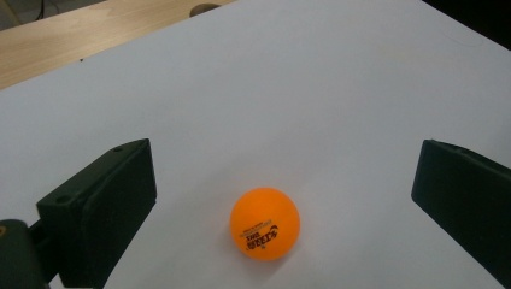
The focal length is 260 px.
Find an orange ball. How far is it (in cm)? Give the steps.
Pixel: (265, 217)
Edges: (265, 188), (265, 259)
Size in the image = 259 - 188 = 71 px
Actual size ≈ 3.7 cm
Distance = focal length × actual size / size in the image = 260 × 3.7 / 71 = 13.5 cm
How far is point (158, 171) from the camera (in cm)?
17.8
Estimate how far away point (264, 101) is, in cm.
22.3
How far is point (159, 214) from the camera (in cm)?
16.4
